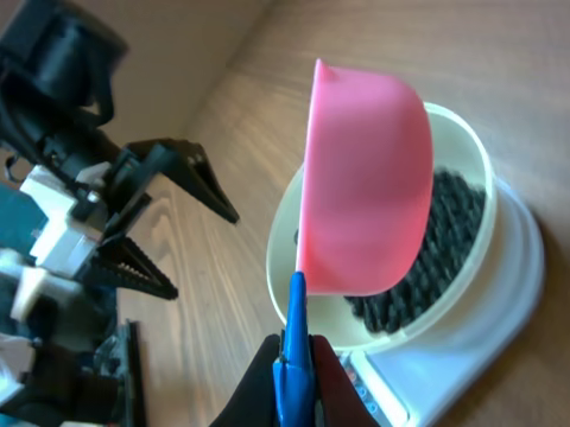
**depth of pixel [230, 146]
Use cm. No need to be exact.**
I'd estimate 70 centimeters.

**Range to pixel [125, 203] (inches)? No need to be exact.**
Approximately 12 inches.

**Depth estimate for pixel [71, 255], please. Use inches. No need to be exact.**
That's 10 inches.

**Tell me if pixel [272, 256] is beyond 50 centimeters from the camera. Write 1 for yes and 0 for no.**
0

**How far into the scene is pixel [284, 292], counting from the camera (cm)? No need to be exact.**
Looks like 28 centimeters.

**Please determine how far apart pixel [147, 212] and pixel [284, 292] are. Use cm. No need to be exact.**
The distance is about 69 centimeters.

